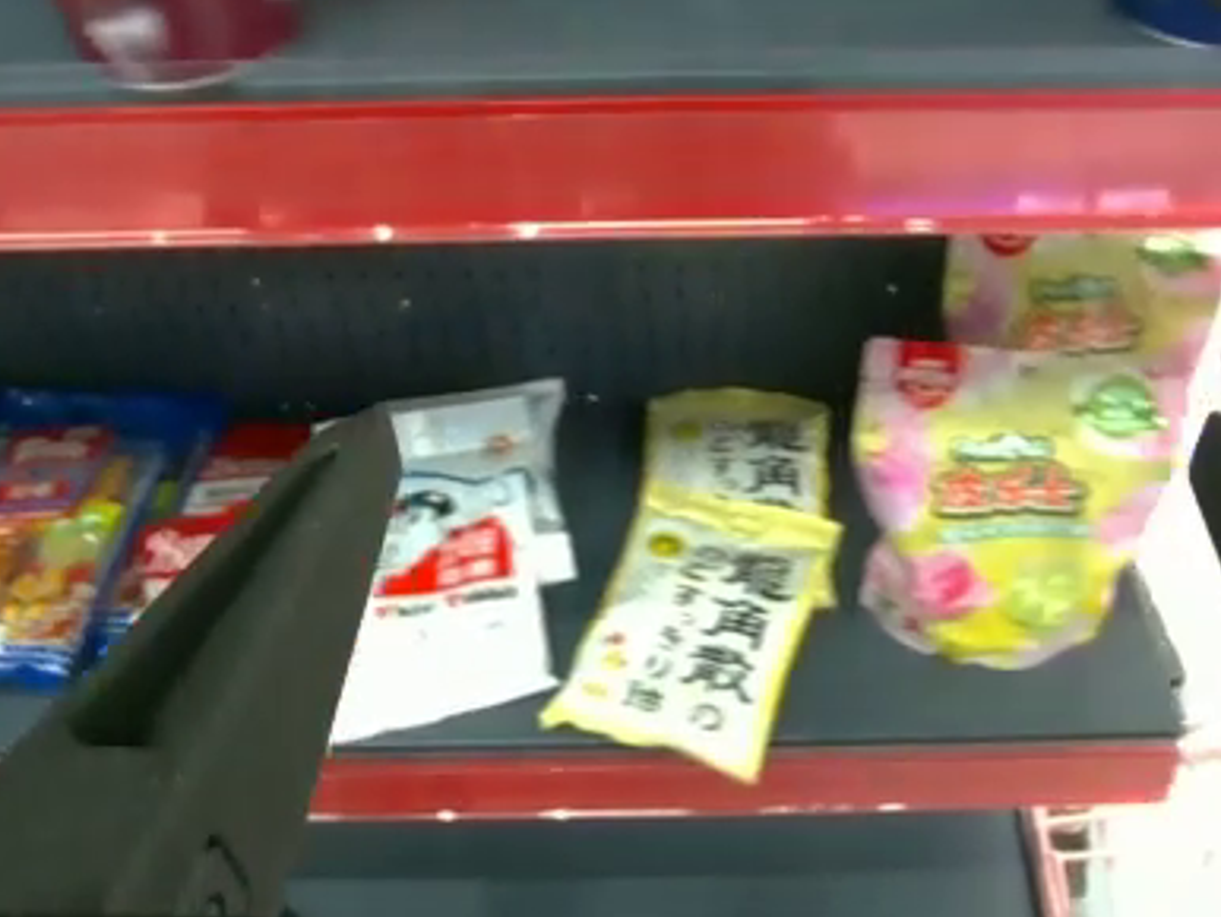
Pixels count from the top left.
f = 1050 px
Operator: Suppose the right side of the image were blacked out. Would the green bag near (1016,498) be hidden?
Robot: Yes.
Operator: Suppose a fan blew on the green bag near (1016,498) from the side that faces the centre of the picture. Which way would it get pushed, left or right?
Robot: Right.
